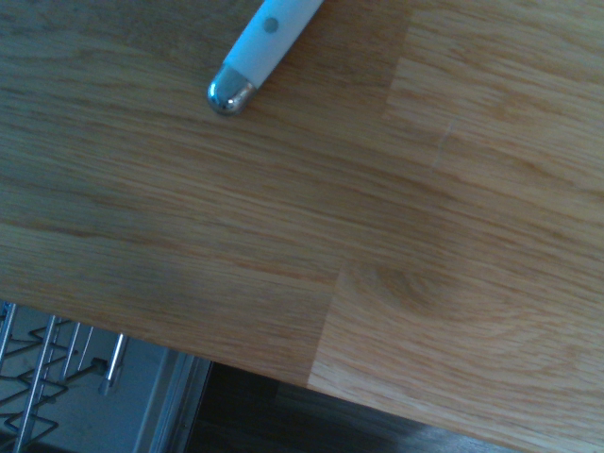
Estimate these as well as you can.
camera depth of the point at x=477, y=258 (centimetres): 19.4
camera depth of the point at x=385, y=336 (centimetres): 19.5
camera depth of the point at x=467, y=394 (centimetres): 19.5
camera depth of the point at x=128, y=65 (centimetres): 19.2
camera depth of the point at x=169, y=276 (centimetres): 19.4
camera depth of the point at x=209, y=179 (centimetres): 19.3
